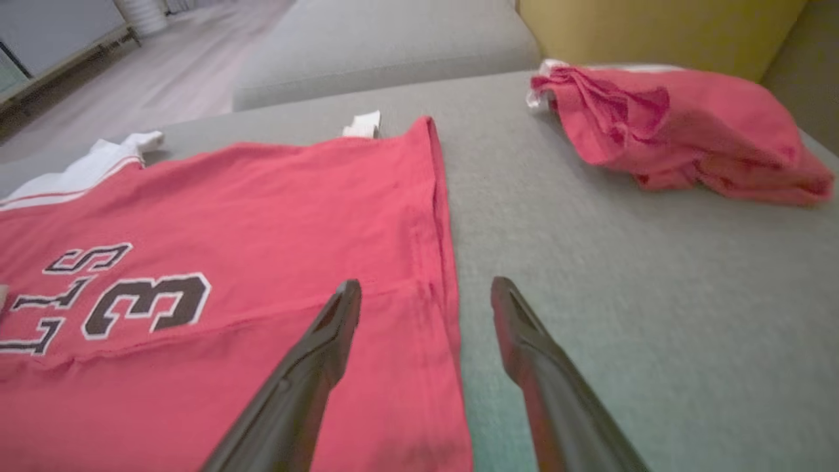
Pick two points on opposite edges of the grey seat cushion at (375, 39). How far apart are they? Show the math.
Actual span: about 49.9 cm
Edges: (249, 58), (520, 19)
Span in the image = sqrt((520 - 249)^2 + (58 - 19)^2) = 274 px
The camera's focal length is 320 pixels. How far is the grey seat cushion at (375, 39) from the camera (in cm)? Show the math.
Depth = focal length * actual span / span in the image = 320 * 49.9 / 274 = 58.3 cm
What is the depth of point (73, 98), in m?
1.757
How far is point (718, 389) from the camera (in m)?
0.136
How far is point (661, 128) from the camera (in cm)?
17.1
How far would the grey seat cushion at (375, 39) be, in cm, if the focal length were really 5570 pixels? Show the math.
Depth = focal length * actual span / span in the image = 5570 * 49.9 / 274 = 1014.4 cm
